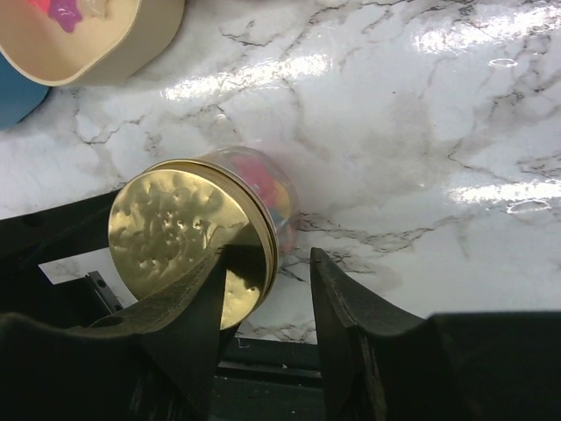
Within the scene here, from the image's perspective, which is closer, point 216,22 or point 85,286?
point 216,22

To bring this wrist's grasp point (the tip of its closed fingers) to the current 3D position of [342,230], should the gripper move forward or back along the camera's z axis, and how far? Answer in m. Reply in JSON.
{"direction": "forward", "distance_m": 0.053}

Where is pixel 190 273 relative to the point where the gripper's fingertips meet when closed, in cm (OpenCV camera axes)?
(-2.4, 0.0, -3.6)

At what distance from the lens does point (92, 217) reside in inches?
6.96

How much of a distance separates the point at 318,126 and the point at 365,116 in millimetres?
26

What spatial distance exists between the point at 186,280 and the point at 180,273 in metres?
0.056

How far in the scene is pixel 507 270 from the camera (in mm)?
183

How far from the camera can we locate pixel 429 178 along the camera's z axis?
180 mm

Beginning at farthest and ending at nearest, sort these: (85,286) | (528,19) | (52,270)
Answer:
(52,270) > (85,286) > (528,19)

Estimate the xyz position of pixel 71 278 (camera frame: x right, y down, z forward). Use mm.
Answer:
(-175, 55, 282)

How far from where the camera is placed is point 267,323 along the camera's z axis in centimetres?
23.8

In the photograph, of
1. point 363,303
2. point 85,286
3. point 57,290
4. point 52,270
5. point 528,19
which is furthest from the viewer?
point 52,270

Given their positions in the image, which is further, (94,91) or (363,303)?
(94,91)

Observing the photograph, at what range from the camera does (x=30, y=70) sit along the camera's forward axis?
0.182m

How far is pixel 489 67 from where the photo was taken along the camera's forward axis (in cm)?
15.9

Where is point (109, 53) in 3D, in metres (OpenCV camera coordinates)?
(-0.083, -0.076, 0.163)

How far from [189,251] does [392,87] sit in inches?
5.01

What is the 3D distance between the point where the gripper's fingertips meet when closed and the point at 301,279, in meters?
0.077

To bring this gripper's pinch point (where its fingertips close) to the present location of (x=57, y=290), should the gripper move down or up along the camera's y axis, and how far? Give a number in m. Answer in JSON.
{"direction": "down", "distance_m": 0.021}

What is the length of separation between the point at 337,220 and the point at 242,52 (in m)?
0.108

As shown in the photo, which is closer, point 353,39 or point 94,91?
point 353,39

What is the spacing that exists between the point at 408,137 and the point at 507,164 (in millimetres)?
49

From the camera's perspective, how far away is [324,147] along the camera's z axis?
0.628 feet

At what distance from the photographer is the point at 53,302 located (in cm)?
17.2

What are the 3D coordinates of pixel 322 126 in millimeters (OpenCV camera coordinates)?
(21, -47, 188)

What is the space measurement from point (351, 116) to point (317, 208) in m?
0.055

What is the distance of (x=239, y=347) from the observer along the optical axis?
253 mm
